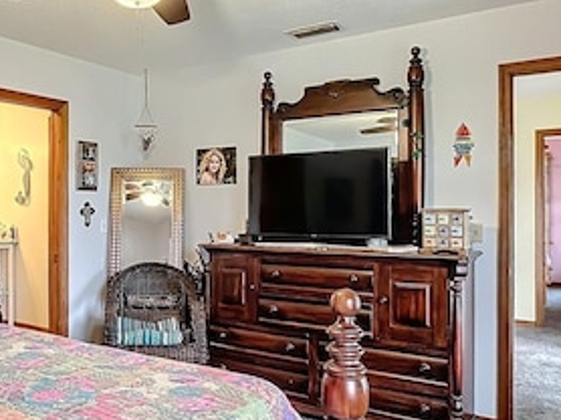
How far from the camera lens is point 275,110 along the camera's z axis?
182 inches

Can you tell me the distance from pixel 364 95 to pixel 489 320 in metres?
1.62

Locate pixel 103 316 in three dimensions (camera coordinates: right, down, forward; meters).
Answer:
(-1.47, 0.88, 4.76)

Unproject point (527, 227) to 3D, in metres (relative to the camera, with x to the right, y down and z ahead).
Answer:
(2.62, 0.19, 7.44)

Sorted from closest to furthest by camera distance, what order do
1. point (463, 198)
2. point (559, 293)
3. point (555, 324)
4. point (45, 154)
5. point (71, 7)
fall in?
1. point (71, 7)
2. point (463, 198)
3. point (45, 154)
4. point (555, 324)
5. point (559, 293)

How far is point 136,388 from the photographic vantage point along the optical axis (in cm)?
159

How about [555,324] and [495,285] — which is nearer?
[495,285]

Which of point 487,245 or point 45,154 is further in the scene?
point 45,154

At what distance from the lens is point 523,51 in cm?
391

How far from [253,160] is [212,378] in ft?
9.20

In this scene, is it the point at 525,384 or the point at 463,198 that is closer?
the point at 463,198

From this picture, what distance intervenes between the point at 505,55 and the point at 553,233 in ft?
24.9

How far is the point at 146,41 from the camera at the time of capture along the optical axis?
4.20m

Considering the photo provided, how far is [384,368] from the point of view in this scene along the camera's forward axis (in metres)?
3.67

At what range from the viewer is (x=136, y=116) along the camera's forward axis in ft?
17.1

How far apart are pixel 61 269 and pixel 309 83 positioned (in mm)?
2351

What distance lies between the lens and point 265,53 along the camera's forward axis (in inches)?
184

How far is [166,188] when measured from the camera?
4.97m

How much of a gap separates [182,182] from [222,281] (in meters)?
1.22

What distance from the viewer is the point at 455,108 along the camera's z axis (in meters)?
4.09

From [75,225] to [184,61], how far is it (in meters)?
1.60

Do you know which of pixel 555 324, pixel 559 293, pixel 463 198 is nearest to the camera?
pixel 463 198

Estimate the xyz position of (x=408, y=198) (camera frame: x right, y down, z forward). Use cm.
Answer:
(77, -7, 413)
